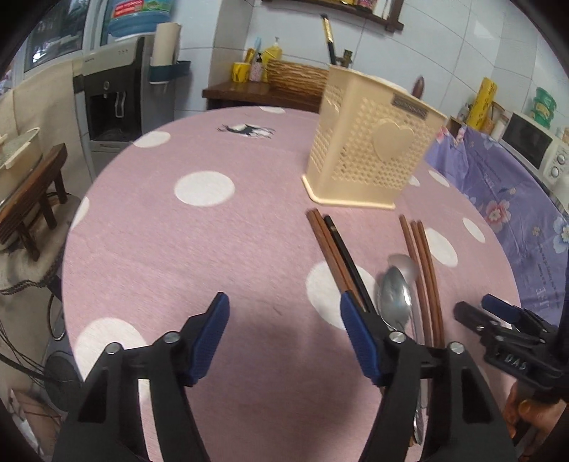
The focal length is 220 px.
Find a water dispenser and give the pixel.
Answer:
(113, 96)

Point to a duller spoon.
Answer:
[403, 265]

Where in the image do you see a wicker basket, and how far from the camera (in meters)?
[296,76], 0.636 meters

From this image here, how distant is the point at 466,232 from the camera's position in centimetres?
30.8

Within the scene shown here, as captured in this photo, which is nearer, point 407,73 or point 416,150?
point 416,150

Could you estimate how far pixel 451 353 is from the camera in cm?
5.7

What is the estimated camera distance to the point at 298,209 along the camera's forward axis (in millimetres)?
240

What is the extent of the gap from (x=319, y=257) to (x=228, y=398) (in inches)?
5.52

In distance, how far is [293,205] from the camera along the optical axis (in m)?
0.243

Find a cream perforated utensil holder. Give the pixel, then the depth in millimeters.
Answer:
(370, 142), 197 millimeters

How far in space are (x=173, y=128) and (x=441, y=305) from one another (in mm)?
505

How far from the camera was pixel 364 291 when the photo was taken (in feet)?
0.573

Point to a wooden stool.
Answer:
(32, 199)

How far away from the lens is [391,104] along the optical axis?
0.536ft

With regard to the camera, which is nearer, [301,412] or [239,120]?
[301,412]

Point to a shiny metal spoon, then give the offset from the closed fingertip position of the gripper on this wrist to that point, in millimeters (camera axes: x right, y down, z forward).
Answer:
(394, 295), offset (92, 13, 32)

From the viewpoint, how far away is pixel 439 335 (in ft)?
0.506

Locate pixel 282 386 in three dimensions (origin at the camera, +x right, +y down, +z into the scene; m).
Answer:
(-0.002, 0.095, 0.117)

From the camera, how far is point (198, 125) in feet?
1.198

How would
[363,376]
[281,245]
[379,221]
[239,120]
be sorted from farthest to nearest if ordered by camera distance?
[239,120] → [379,221] → [281,245] → [363,376]

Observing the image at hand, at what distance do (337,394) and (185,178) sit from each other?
27.0cm

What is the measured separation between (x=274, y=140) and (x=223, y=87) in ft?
1.952

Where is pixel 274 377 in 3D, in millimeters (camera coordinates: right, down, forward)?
(-7, 90, 121)
